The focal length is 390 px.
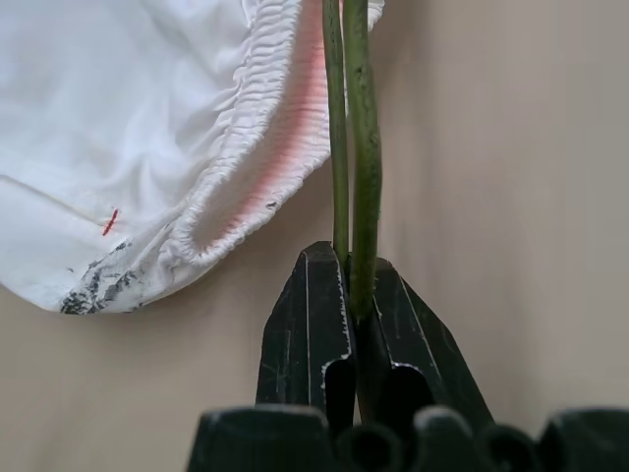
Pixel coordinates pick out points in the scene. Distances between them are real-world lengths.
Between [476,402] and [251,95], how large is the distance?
120 millimetres

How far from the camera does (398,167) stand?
0.503 feet

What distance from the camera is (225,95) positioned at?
148 mm

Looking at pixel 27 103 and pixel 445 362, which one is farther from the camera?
pixel 27 103

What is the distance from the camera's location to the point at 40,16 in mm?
175

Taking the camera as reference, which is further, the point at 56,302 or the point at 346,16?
the point at 56,302

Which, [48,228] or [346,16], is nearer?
[346,16]

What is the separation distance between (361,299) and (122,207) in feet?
0.376

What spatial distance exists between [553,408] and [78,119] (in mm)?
214

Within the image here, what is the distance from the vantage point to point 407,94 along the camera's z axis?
0.522 feet

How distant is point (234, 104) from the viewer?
14.4 centimetres

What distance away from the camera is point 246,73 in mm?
143

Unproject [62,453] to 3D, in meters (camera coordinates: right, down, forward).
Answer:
(-0.087, 0.077, 0.134)

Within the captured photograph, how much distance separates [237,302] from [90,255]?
5.6 cm

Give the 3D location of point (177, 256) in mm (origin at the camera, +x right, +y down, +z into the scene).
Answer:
(-45, 7, 131)

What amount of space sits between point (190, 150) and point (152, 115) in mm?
27

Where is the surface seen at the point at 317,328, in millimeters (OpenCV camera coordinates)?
(1, 15, 62)

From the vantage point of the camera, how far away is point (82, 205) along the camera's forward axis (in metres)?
0.149

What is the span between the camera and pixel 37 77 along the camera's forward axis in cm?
16.7

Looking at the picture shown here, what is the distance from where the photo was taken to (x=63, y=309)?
13.5cm

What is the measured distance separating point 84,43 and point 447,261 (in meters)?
0.182
